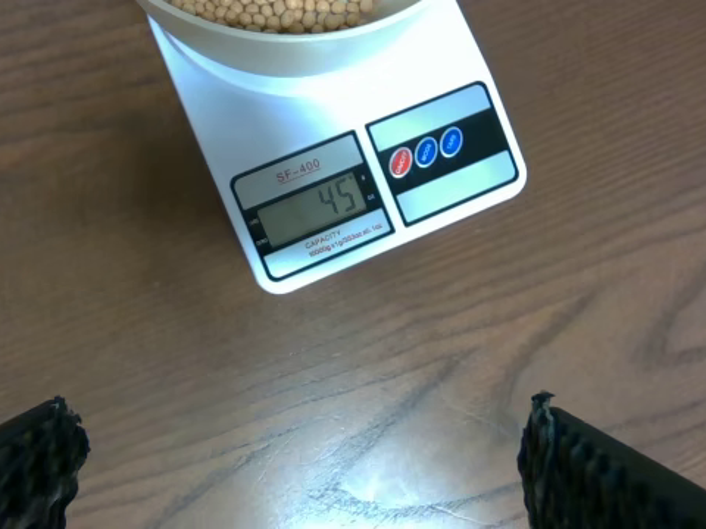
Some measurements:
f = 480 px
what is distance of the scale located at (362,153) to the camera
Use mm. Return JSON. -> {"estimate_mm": 237}
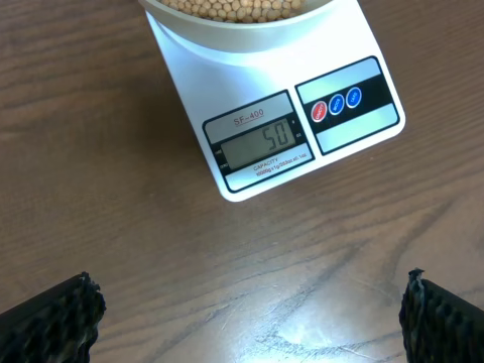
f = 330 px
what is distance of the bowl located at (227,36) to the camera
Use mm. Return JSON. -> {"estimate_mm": 165}
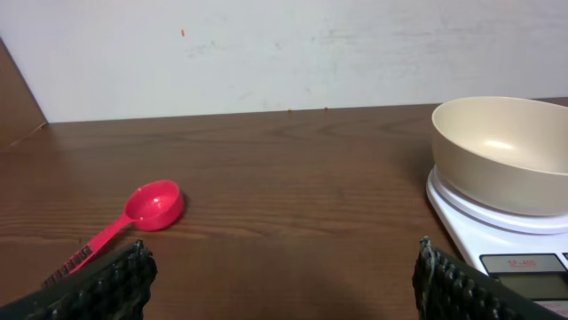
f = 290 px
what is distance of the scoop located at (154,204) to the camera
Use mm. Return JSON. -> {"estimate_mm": 360}
